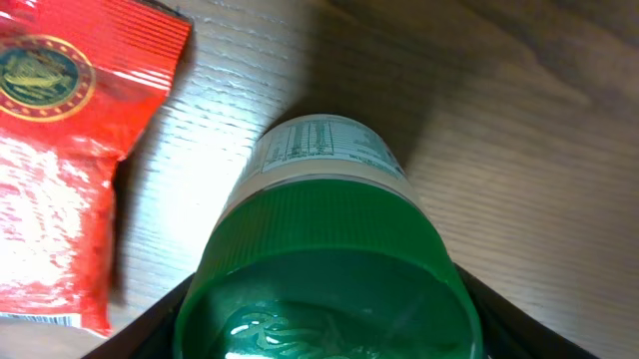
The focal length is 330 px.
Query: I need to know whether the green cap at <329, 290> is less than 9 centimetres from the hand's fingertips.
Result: Yes.
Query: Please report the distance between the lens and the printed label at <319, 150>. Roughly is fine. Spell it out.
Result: Nine centimetres.
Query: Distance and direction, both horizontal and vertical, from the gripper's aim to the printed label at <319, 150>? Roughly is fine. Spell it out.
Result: Right by zero centimetres and up by four centimetres.
